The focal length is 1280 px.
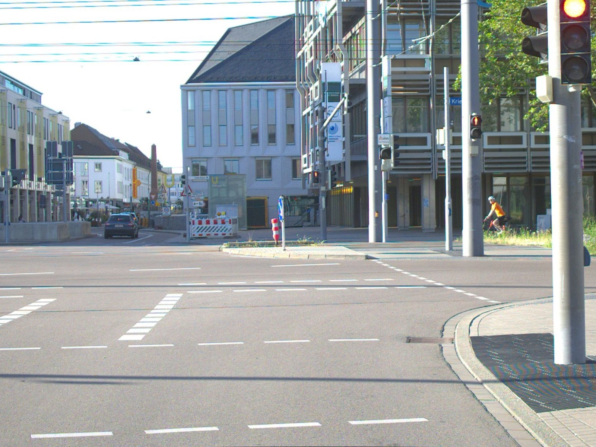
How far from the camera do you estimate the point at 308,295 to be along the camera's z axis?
1974 centimetres

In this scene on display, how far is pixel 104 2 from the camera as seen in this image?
3380cm

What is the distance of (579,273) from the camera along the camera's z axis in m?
24.4

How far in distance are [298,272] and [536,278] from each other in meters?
4.62

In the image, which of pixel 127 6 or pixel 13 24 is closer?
pixel 127 6

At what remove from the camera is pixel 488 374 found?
11.1 meters

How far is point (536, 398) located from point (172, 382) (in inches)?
118

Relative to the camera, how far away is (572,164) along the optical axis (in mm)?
67136

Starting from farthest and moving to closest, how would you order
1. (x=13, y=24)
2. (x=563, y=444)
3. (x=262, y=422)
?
(x=13, y=24)
(x=262, y=422)
(x=563, y=444)

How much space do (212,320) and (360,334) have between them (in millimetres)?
2457

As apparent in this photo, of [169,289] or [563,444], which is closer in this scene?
[563,444]

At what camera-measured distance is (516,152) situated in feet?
217

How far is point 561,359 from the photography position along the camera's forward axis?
11.7 m

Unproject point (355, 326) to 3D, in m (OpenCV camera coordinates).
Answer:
(0.68, 1.20, 14.97)

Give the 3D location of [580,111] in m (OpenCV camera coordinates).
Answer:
(14.97, -5.90, 67.46)

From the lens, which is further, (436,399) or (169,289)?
(169,289)

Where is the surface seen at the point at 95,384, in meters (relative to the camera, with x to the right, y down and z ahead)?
(-1.65, 1.30, 10.44)

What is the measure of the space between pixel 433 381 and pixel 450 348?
252 centimetres

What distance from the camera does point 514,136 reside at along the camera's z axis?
67024 millimetres

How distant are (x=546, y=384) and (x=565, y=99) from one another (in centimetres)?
5285

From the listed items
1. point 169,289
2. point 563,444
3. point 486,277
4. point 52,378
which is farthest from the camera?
point 486,277

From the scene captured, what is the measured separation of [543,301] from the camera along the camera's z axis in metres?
18.9

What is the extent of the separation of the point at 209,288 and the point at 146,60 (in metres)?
17.1
